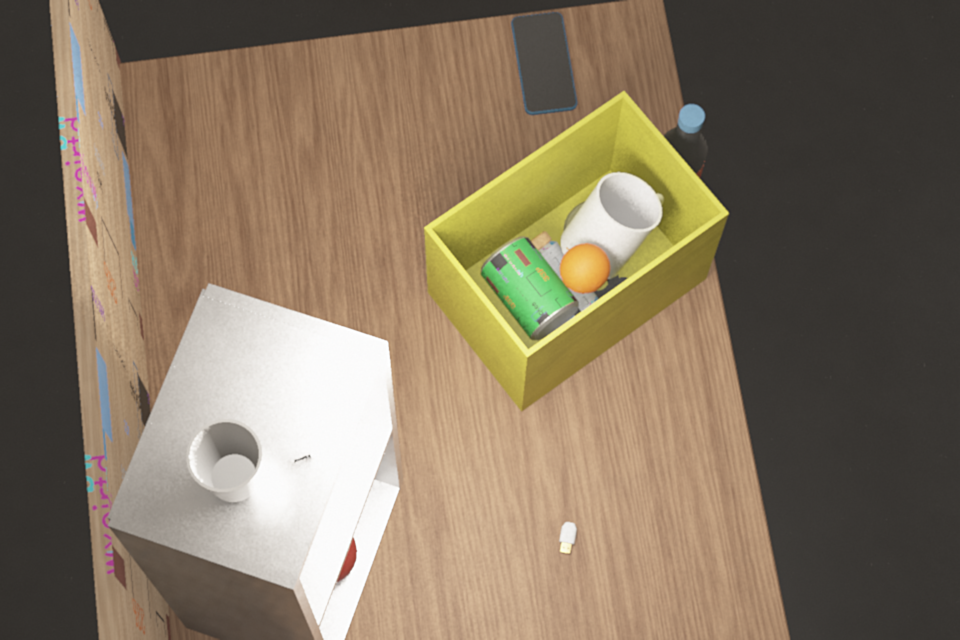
Between the cup at (226, 459) and pixel (724, 273), which is nearer the lens?
Answer:
The cup at (226, 459)
At what distance from the camera does the plug at (567, 537) appear? In feet, please.
Answer:
Approximately 7.6 ft
Tell me the distance from the camera to the phone at (544, 63). In feet, please.
Answer:
Approximately 8.3 ft
Estimate the distance that separates the plug at (567, 537) and pixel (567, 99). In feet, please.
Answer:
Approximately 2.0 ft
I need the actual distance from the phone at (544, 63) to the can at (529, 288), not the on-screen one. In feet, please.
Answer:
Approximately 1.4 ft
